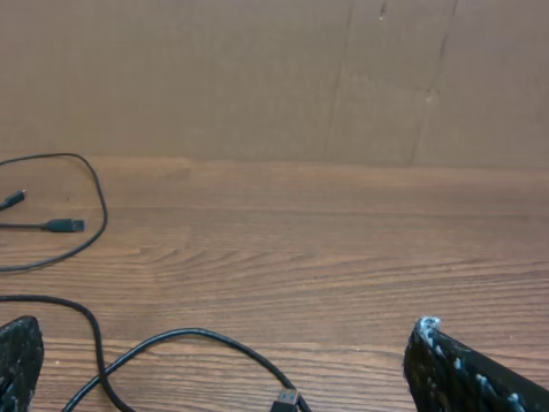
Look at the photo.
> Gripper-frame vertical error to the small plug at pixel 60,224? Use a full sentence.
For the arm to point straight at the small plug at pixel 60,224, its up/down shift in gripper coordinates is 13.3 centimetres down.
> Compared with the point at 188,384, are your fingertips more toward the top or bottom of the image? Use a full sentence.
The fingertips are nearer the top of the image than the point at 188,384.
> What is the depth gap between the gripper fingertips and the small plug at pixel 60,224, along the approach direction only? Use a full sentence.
Ignoring sideways offset, the small plug at pixel 60,224 is ahead of the fingertips along the gripper's pointing direction by 30.3 centimetres.
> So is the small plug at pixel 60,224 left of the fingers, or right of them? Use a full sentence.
The small plug at pixel 60,224 is positioned to the gripper's left.
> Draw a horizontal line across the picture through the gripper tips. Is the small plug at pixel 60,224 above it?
Yes.
